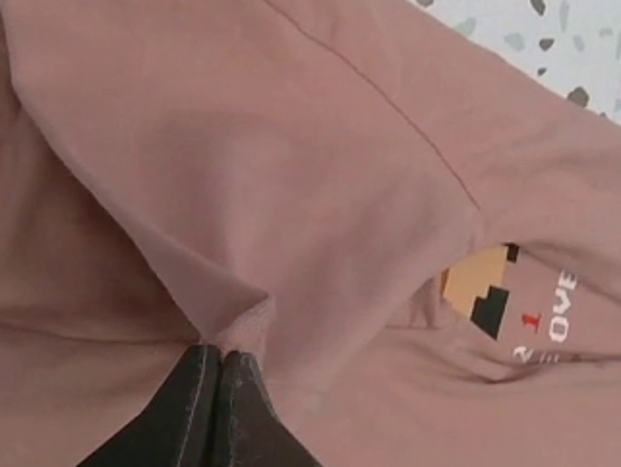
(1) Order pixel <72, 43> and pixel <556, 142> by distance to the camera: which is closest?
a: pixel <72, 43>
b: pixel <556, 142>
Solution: a
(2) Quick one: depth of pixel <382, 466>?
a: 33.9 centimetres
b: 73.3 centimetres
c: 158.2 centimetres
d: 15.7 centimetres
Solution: a
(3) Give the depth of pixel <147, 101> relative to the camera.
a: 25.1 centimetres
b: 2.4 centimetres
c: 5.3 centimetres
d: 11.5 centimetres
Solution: a
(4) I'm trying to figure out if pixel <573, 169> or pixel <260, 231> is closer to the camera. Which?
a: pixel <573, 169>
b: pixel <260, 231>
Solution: b
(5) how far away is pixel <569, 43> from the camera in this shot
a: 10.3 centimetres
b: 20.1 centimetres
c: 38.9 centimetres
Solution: c
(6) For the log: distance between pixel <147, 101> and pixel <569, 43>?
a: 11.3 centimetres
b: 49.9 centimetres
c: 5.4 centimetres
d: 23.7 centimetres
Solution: d
